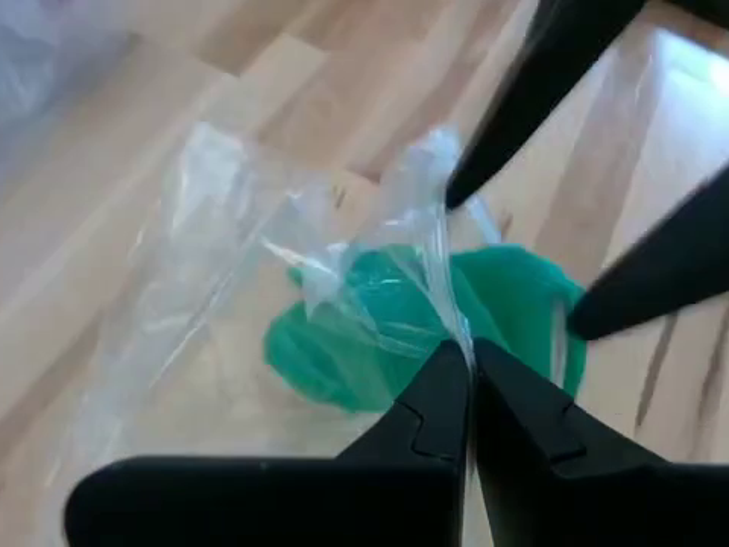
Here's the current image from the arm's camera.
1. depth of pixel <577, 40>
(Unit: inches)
Estimated at 4.0 inches.
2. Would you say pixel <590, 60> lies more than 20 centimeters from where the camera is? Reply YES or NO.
NO
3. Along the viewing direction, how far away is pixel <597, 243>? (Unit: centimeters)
That's 29.9 centimeters.
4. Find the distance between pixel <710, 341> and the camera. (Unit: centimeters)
27.7 centimeters, roughly.
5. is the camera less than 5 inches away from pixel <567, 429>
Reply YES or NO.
YES
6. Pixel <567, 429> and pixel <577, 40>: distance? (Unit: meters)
It's about 0.084 meters.
